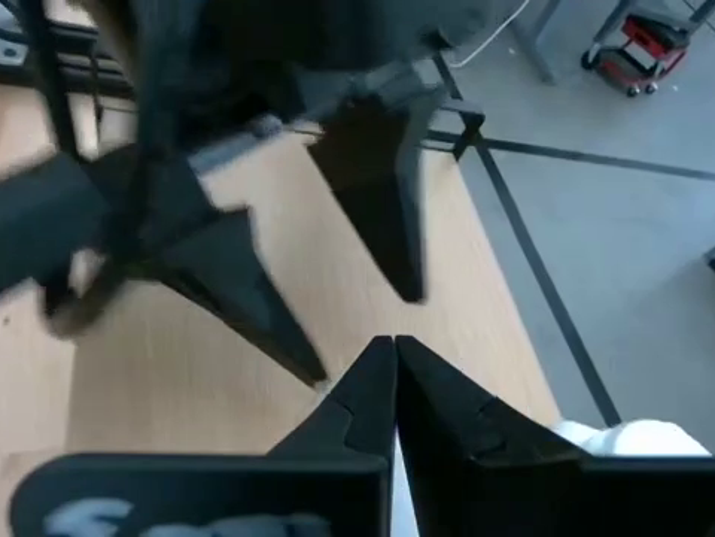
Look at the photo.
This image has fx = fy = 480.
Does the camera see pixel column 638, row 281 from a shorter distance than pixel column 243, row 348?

No.

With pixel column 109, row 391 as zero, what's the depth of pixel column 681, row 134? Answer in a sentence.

Depth difference is 269 cm.

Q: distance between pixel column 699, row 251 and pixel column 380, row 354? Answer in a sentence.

That's roughly 262 cm.

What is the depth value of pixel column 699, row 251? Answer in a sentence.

That's 221 cm.

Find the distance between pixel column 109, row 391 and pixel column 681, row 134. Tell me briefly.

Around 343 cm, point to point.

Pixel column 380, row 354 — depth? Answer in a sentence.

I'd estimate 9 cm.

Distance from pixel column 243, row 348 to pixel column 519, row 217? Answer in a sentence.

I'd say 187 cm.

